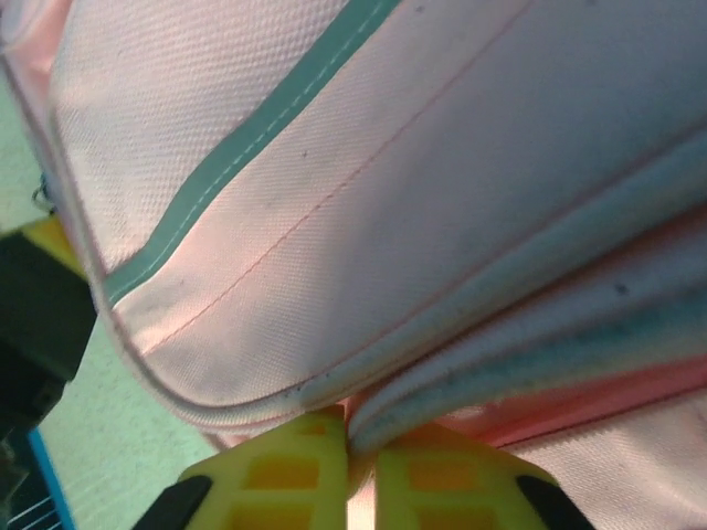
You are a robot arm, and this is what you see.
Operator: How far back from pixel (177, 493) is pixel (145, 265) along the optical axis, in meters? A rough figure will do.
Robot: Roughly 0.06 m.
Operator: How far back from pixel (336, 346) is pixel (158, 190) along the optical axis, in meters? A rough figure will do.
Robot: Roughly 0.03 m.
Operator: How far back from pixel (213, 362) is pixel (3, 191) along the optical axis, in meters? A rough figure will do.
Robot: Roughly 0.29 m.
Operator: Let me know the depth of pixel (246, 158). In meters, please. A rough figure will do.
Robot: I'd estimate 0.11 m.
